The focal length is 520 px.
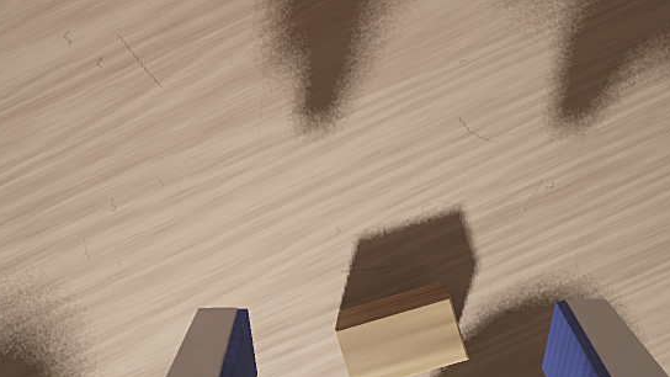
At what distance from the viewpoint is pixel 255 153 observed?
16.9cm

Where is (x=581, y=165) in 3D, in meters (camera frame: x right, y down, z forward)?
(0.079, -0.007, 0.163)

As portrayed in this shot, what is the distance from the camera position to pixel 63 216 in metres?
0.173

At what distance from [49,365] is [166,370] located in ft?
0.130

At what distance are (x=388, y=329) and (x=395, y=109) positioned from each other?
69mm

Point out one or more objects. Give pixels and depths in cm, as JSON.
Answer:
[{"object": "block", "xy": [399, 336], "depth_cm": 14.3}]

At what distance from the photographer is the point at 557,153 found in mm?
164

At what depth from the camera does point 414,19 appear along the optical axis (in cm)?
16.7

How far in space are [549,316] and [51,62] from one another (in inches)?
7.19

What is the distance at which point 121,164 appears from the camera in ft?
0.563

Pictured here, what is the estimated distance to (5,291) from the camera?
174 millimetres

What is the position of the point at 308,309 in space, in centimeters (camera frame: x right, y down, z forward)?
(-0.9, 4.0, 16.8)

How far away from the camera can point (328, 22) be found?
16.8cm

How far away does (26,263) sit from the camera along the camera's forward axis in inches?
6.82

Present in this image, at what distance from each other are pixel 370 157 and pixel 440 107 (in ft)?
0.090
